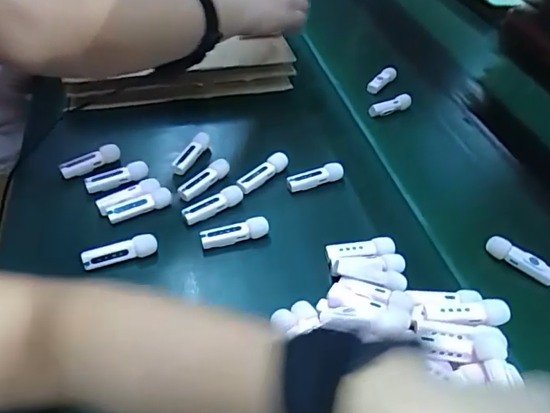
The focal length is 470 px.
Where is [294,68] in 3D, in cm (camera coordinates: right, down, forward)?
(2.7, -18.5, 62.9)

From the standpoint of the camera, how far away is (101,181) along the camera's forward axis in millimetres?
493

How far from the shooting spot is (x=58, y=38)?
394 mm

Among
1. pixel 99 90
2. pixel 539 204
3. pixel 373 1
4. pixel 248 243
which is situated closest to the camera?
pixel 248 243

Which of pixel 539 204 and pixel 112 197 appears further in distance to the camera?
pixel 539 204

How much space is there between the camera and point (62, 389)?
0.221 metres

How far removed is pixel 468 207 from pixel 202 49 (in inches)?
26.01

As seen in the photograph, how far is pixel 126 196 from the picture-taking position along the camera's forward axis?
0.469 m

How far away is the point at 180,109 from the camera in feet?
2.052

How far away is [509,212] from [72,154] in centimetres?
78.8

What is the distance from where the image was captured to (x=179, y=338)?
218 millimetres

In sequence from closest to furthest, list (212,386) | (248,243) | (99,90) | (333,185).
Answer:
(212,386), (248,243), (333,185), (99,90)

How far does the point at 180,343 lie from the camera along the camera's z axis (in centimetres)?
21.7

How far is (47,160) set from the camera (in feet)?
1.633

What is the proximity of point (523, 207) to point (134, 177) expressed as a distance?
0.734m

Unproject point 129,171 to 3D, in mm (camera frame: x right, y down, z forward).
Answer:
(-155, -37, 499)

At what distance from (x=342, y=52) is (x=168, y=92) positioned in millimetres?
1095

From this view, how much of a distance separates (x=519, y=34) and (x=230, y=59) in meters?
0.619

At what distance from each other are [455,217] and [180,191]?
2.142ft

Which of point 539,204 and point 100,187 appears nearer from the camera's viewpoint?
point 100,187

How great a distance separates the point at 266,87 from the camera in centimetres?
64.5

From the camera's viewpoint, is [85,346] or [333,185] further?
[333,185]

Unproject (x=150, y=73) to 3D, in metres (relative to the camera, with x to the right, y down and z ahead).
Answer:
(-0.156, -0.167, 0.590)
